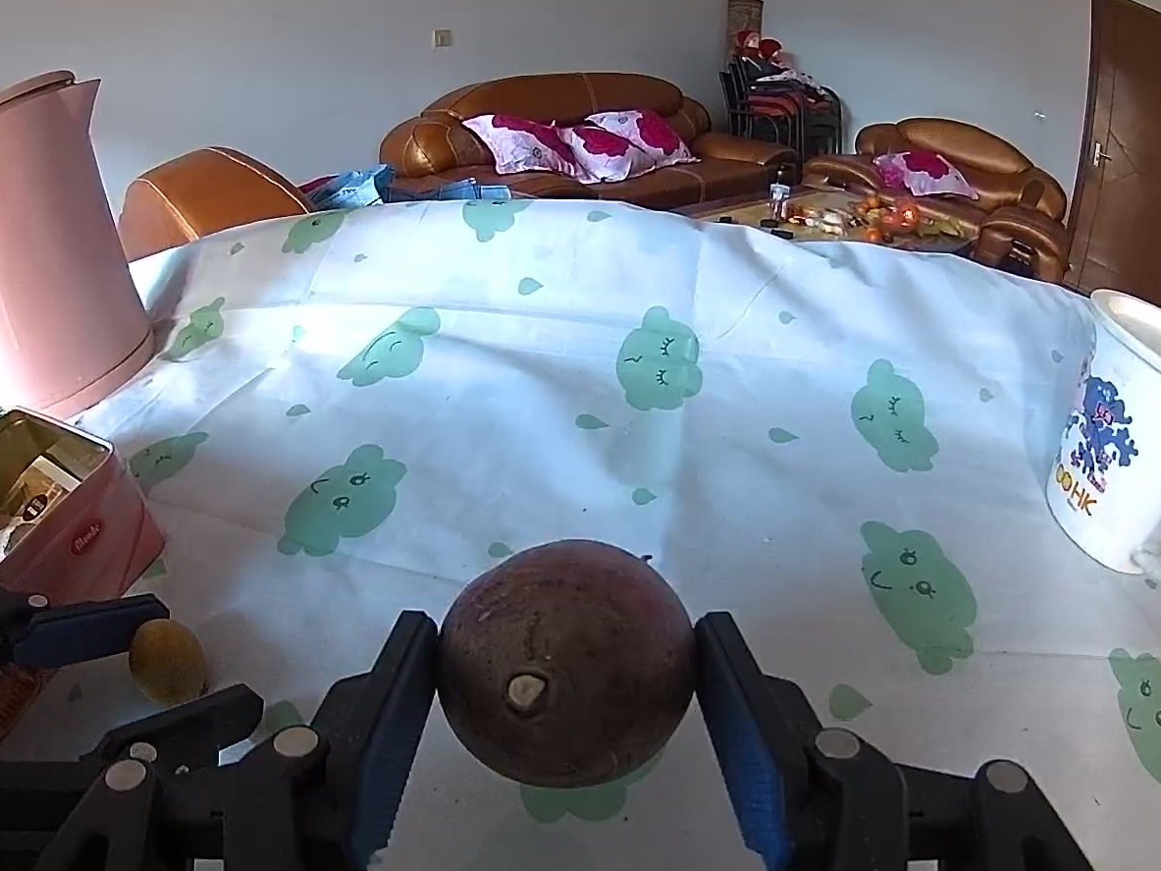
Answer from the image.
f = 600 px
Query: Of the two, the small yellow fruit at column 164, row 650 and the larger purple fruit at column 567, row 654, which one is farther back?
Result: the small yellow fruit
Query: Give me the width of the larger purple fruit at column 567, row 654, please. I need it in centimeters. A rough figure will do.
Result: 5 cm
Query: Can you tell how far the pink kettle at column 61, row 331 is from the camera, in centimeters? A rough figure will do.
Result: 28 cm
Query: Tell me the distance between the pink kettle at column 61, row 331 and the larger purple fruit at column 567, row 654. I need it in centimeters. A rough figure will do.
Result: 39 cm
